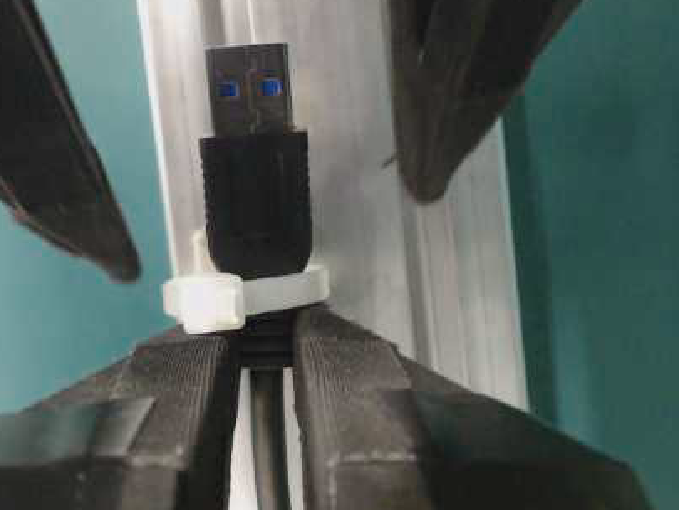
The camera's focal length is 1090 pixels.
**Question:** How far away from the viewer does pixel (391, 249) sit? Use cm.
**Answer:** 19.9

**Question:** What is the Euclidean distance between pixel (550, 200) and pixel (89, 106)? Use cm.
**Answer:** 9.2

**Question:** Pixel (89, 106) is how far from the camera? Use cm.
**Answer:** 21.2

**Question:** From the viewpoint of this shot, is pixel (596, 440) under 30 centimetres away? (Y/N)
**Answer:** Y

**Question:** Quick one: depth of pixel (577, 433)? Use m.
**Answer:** 0.219

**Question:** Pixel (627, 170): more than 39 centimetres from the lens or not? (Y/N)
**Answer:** N

